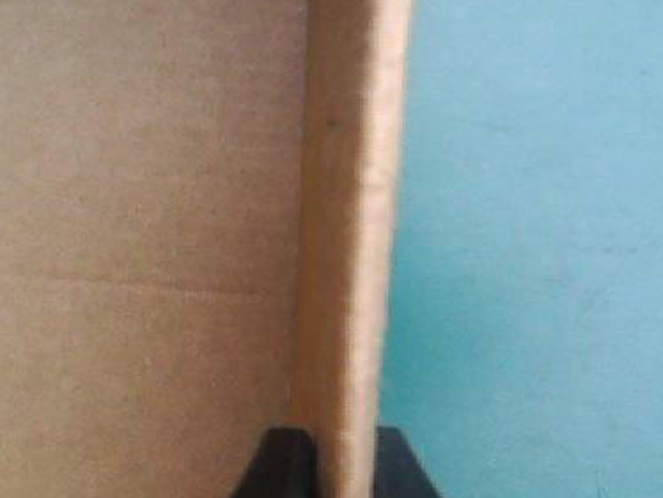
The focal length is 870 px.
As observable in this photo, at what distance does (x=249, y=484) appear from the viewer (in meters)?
0.10

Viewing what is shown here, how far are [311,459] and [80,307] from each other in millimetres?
95

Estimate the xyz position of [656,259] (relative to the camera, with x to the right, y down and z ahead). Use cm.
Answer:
(7.2, 0.2, 19.6)

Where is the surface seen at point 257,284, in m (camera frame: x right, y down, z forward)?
(-0.016, 0.008, 0.185)

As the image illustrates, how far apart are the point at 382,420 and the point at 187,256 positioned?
5.9 cm

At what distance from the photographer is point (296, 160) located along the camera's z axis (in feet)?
0.59

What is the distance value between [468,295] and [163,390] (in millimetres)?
70

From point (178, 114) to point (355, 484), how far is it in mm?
107

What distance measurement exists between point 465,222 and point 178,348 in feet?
0.23

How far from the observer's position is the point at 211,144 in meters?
0.18

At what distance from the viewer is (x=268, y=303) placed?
0.18m

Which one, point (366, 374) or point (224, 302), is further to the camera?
point (224, 302)

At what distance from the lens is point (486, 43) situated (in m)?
0.19

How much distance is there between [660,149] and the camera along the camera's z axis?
0.19 m

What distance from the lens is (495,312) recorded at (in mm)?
197

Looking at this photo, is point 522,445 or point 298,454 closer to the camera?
point 298,454

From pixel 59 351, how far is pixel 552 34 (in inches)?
4.96

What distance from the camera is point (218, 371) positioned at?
18.7cm

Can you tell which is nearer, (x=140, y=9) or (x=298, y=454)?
(x=298, y=454)

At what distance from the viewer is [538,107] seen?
192 mm

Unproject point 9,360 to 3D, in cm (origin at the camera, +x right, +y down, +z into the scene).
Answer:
(-6.9, 2.4, 18.8)
